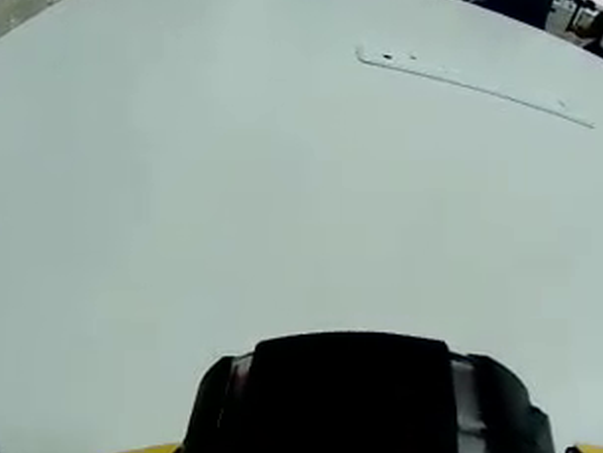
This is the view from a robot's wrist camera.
**Question:** Estimate depth: pixel (572, 6). Measure in millimeters.
**Answer:** 2538

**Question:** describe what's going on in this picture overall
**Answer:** the camera is looking at a mostly bare white surface with a long, thin pale piece lying toward the upper right. a big black object fills the bottom middle, with bits of yellow beside it at the edge. some dark clutter shows in the top right corner.

**Question:** For my depth test, please say which of the spot at pixel (354, 394) and pixel (536, 72) is the farther object.
**Answer:** pixel (536, 72)

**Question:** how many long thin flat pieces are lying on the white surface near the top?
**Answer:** there's just one long thin piece up there.

**Question:** Which object lies further away from the lens, pixel (66, 264) or pixel (455, 194)?
**Answer:** pixel (455, 194)

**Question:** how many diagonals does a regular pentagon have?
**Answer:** a pentagon has five diagonals.

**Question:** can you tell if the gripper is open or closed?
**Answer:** not really, since the big black shape at the bottom is in the way and only bits of yellow show at the edge.

